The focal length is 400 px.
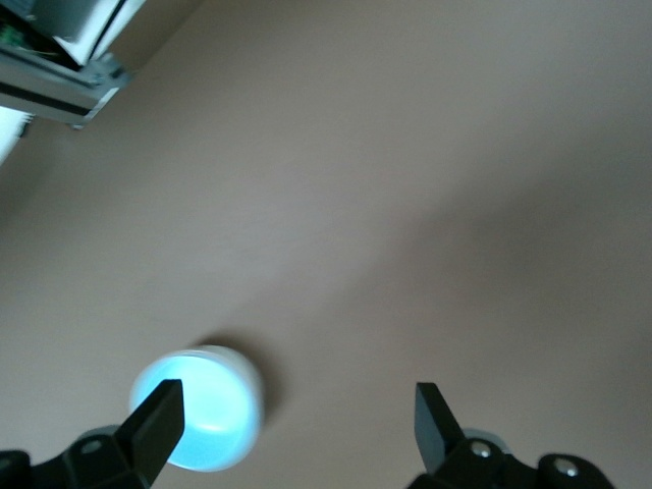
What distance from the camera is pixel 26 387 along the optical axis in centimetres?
47.4

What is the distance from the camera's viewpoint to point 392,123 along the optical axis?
1.265 feet

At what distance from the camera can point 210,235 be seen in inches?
16.66

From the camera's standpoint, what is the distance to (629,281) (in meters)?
0.373

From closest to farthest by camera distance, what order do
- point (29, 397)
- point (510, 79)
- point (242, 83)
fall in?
point (510, 79), point (242, 83), point (29, 397)

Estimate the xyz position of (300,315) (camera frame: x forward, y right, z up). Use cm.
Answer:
(42.1, -3.0, -7.4)

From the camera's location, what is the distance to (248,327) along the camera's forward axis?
0.430 metres

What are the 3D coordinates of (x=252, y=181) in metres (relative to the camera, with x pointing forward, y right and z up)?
(0.410, -0.080, 0.067)

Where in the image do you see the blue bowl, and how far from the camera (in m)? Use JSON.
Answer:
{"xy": [199, 423], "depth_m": 0.413}

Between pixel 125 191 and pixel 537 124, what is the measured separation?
42.6 cm

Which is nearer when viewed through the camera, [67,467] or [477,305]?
[67,467]

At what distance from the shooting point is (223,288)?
16.86 inches

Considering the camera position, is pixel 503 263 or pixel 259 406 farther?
pixel 259 406

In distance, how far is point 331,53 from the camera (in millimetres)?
385

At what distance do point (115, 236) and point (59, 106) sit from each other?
0.141 metres

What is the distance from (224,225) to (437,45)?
27.7 cm

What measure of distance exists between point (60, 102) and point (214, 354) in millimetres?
283

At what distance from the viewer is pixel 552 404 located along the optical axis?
1.300 ft
